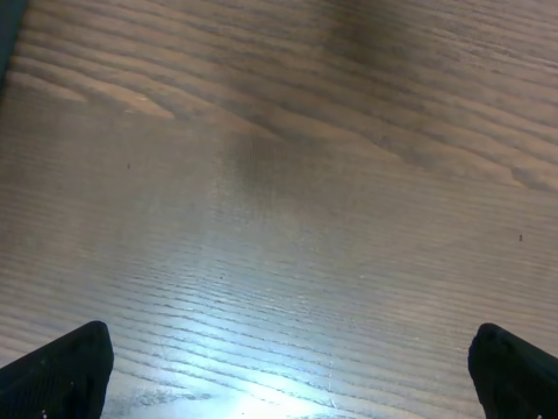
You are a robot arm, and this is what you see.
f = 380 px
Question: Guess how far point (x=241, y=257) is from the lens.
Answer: 26.2 cm

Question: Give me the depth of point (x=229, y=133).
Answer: 26.2 cm

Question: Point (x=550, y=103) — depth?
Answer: 26.6 cm

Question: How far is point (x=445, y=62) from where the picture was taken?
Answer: 26.5 cm

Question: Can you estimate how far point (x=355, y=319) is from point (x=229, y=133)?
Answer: 15.6 cm

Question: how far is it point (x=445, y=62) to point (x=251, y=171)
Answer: 15.9 cm

